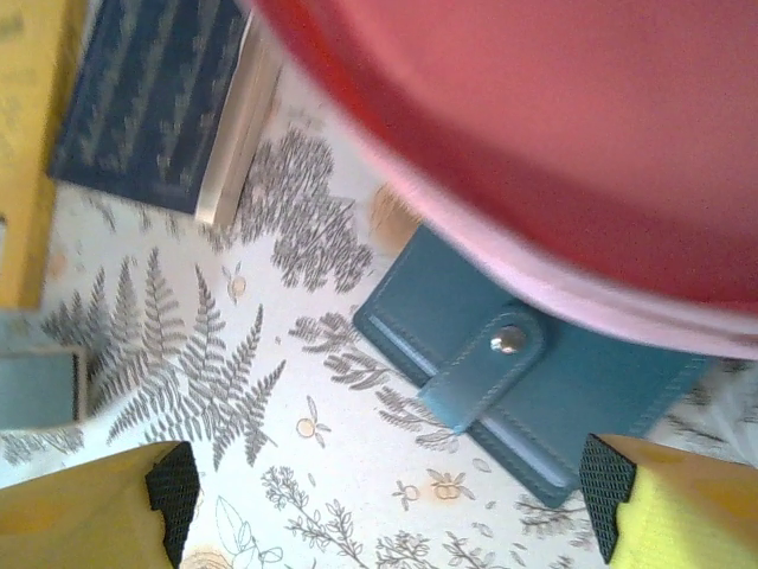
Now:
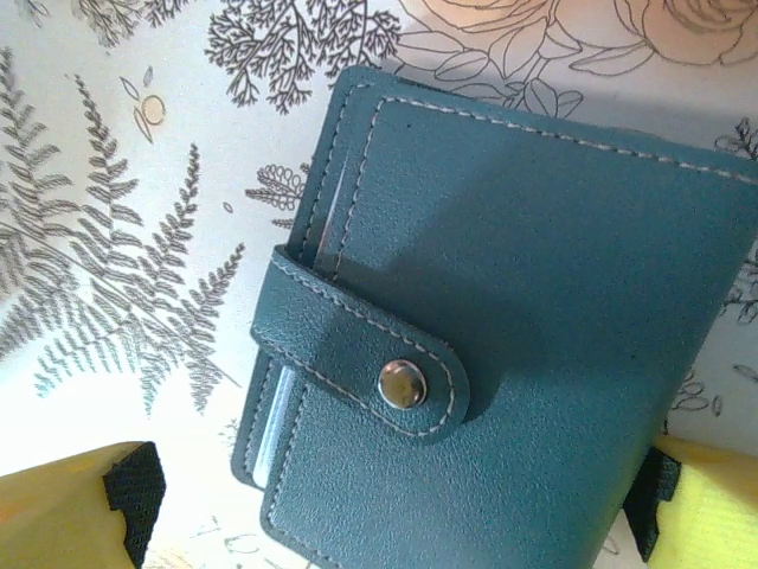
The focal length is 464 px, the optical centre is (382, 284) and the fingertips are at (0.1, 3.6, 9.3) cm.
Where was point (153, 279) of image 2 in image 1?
[229, 380]
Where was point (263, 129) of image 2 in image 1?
[300, 299]
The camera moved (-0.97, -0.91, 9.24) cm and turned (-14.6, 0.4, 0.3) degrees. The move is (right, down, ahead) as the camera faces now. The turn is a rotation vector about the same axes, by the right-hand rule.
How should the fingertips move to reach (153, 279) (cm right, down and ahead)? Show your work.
Match in image 1: (229, 380)
Lens distortion: small
Corrected for the turn = (229, 380) rotated by (14.6, -0.4, -0.3) degrees = (229, 261)
Disparity in x = 229 - 153 = 76 px
Pixels from centre = 229 - 382 = -153 px
Depth = (focal length * move right - pixels from centre * move ahead) / disparity = (464 * (-0.97) - (-153) * 9.24) / 76 = (-450.08 - (-1413.72)) / 76 = 963.64 / 76 = 12.7 cm
Right of the camera = (x - centre x) * depth / focal length = (153 - 382) * 12.7 / 464 = -6.3 cm
Down from the camera = (y - centre y) * depth / focal length = (279 - 284) * 12.7 / 464 = -0.1 cm
From the fingertips = (right, down, depth) - fingertips = (-6.3, -0.1, 12.7) - (0.1, 3.6, 9.3) = (-6.4, -3.7, 3.4) cm
If I closed now, would that point be between the fingertips? no
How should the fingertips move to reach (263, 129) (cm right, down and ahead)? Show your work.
Match in image 1: (300, 299)
Lens distortion: small
Corrected for the turn = (300, 299) rotated by (14.6, -0.4, -0.3) degrees = (294, 179)
Disparity in y = 179 - 129 = 50 px
Pixels from centre = 179 - 284 = -105 px
Depth = (focal length * move down - pixels from centre * move ahead) / disparity = (464 * (-0.91) - (-105) * 9.24) / 50 = (-422.24 - (-970.2)) / 50 = 547.96 / 50 = 11.0 cm
Right of the camera = (x - centre x) * depth / focal length = (263 - 382) * 11.0 / 464 = -2.8 cm
Down from the camera = (y - centre y) * depth / focal length = (129 - 284) * 11.0 / 464 = -3.7 cm
From the fingertips = (right, down, depth) - fingertips = (-2.8, -3.7, 11.0) - (0.1, 3.6, 9.3) = (-2.9, -7.3, 1.7) cm
If I closed now, would that point be between the fingertips? no
